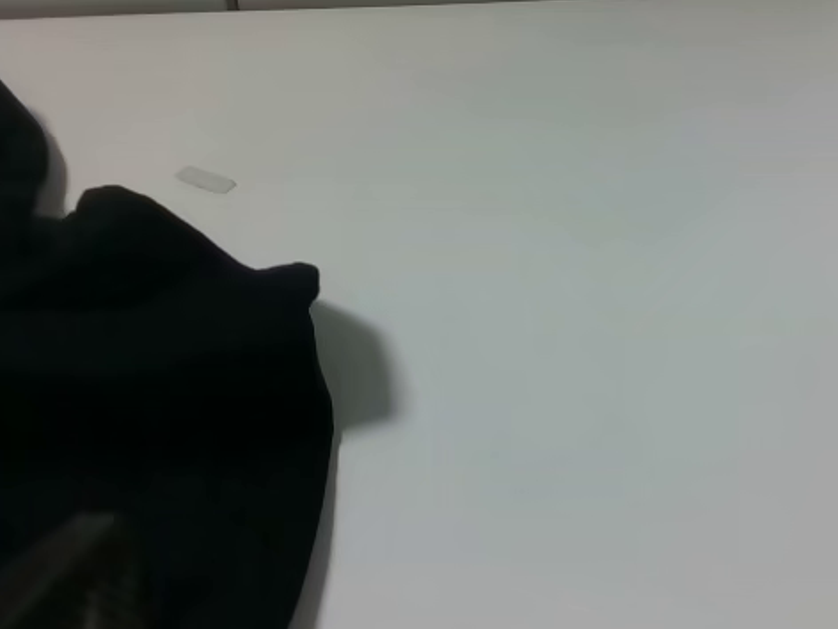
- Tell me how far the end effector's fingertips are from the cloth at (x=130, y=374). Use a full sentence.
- Measured at the fingertips, my distance to the cloth is 36.4 cm.
